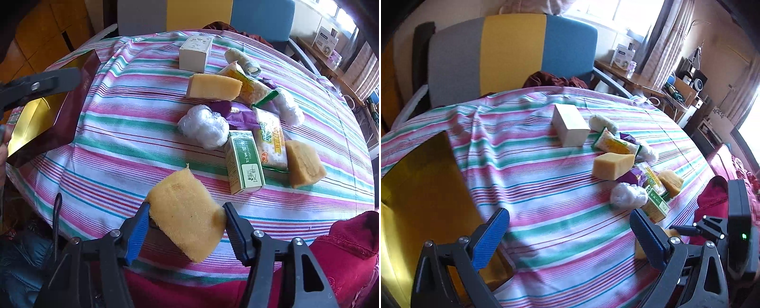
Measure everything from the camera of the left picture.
| depth order the plastic-wrapped ball at pixel (204,127) vs the white carton at pixel (195,53) - farther | the white carton |
| measured distance the striped tablecloth at pixel (118,147) to the white carton at pixel (195,53) | 21.1 cm |
| closest between the green box at pixel (244,161) and the striped tablecloth at pixel (118,147) | the green box |
| camera depth of the yellow sponge at pixel (187,218) | 10.5 cm |
